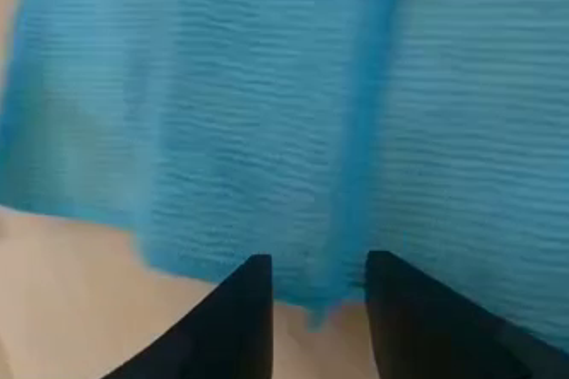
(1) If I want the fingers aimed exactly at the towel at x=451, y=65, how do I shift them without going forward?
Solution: right: 25 millimeters / up: 41 millimeters
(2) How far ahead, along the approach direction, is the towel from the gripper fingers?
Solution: 7 millimeters
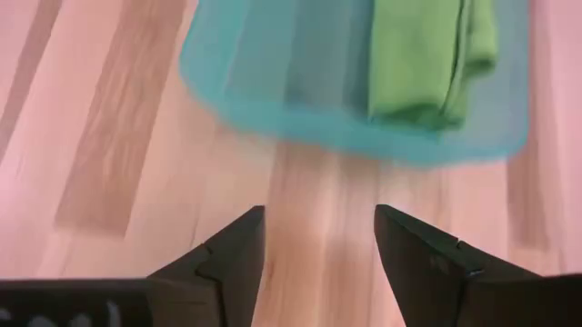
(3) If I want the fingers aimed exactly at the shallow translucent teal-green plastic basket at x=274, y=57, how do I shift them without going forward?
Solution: left: 25 millimeters / up: 53 millimeters
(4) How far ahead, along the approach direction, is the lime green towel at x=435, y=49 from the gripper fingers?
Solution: 115 millimeters
